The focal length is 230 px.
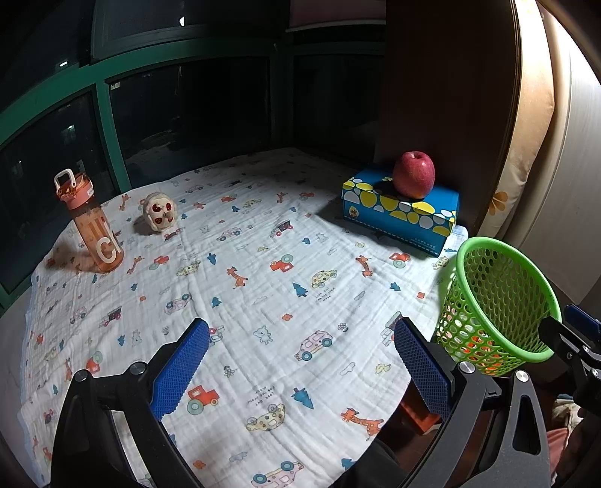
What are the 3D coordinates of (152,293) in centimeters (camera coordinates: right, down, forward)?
(-25.5, 6.6, 33.8)

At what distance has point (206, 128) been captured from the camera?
62.7cm

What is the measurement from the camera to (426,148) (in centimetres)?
42.2

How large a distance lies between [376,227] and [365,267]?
11.0cm

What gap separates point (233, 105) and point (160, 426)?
84.2 centimetres

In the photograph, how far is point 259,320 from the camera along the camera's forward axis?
308 mm

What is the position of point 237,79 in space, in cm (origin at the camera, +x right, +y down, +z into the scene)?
(-20.9, -59.2, 58.9)

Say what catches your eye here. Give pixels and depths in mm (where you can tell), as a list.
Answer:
- small skull-like toy (159,212): 430 mm
- red apple (413,175): 341 mm
- orange water bottle (89,225)
- patterned cloth (243,282): 361 mm
- blue tissue box (398,214): 384 mm

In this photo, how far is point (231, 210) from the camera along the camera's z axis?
523 millimetres

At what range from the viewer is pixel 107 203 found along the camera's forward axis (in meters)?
0.47

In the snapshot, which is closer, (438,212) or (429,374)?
(429,374)

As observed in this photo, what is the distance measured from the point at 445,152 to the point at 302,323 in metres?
0.45

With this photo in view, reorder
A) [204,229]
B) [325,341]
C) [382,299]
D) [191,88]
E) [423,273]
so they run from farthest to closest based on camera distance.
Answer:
[191,88], [204,229], [423,273], [382,299], [325,341]

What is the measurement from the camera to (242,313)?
0.32 m

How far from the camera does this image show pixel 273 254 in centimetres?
40.7

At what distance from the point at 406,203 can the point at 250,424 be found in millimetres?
404

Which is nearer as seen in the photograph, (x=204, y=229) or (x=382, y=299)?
(x=382, y=299)

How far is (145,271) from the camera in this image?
37.5 centimetres
